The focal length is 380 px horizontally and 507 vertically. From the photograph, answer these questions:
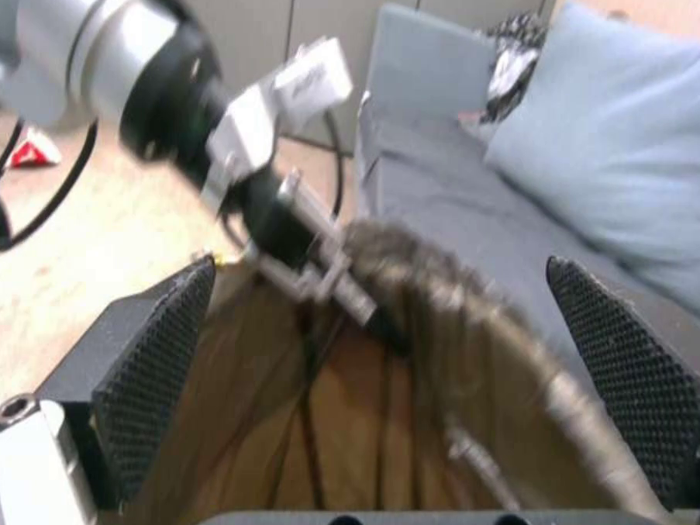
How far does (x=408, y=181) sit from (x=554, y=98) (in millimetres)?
491

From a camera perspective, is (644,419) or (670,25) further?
(670,25)

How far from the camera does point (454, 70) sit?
1.519 m

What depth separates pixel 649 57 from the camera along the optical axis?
84.7cm

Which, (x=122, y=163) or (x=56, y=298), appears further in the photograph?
(x=122, y=163)

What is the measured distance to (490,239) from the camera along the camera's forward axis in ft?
2.324

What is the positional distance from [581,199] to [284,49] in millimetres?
1300

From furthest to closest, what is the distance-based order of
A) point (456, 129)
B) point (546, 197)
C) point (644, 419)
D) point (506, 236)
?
point (456, 129), point (546, 197), point (506, 236), point (644, 419)

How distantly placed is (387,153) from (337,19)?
3.010 ft

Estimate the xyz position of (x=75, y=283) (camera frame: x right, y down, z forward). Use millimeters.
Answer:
(-583, 33, 793)

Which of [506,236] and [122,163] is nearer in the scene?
[506,236]

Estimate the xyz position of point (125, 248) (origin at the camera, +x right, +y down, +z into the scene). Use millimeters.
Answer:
(-550, -26, 920)

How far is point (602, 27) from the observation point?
3.116 ft

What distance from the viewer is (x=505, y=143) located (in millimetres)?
1070

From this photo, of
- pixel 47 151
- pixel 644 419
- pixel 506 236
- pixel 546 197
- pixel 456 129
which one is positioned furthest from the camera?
pixel 456 129

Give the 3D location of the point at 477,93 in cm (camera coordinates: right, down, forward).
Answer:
(51.7, -51.4, 152.8)

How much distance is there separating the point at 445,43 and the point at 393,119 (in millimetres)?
467

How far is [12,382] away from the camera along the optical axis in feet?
1.991

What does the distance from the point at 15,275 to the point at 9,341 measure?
0.161 meters

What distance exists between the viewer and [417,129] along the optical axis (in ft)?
3.978

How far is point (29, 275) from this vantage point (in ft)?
2.549

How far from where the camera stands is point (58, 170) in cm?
110.0

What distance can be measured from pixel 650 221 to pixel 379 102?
0.876 metres
